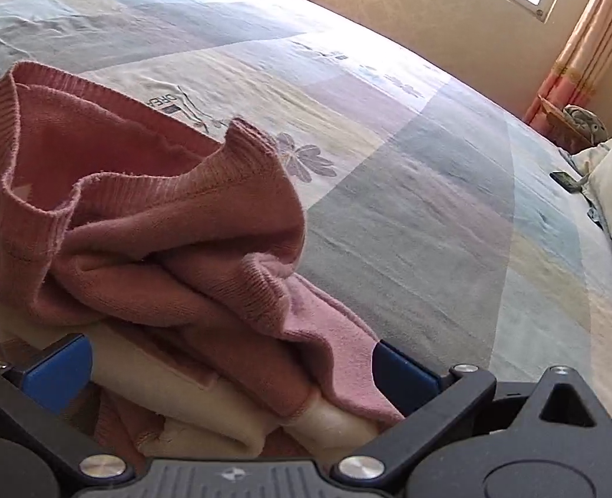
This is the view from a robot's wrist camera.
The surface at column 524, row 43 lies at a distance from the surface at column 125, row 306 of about 2623 mm.
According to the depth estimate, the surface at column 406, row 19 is 2324 mm from the camera.
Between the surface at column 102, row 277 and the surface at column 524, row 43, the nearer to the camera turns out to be the surface at column 102, row 277.
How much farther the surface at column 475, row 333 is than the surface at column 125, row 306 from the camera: 235 mm.
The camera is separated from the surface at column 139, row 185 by 214 mm.
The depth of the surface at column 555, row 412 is 83 mm.
